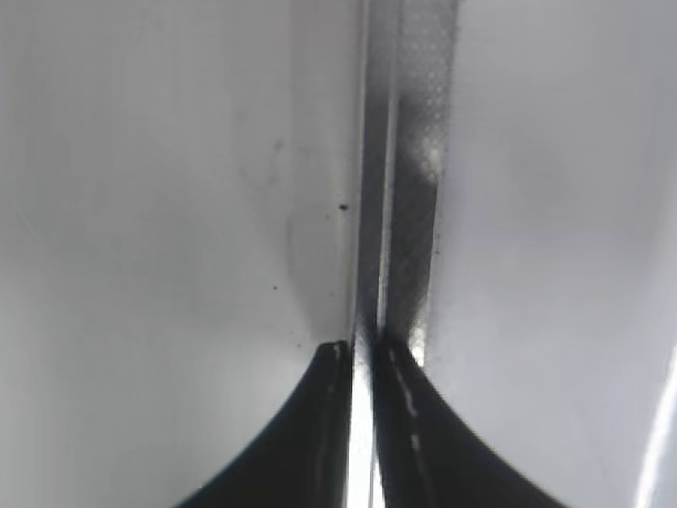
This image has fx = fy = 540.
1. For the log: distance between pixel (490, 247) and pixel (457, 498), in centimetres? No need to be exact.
6cm.
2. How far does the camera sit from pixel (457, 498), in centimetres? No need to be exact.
7cm.
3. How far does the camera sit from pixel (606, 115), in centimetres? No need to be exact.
11cm.
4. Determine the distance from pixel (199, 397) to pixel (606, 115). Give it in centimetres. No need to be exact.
11cm.
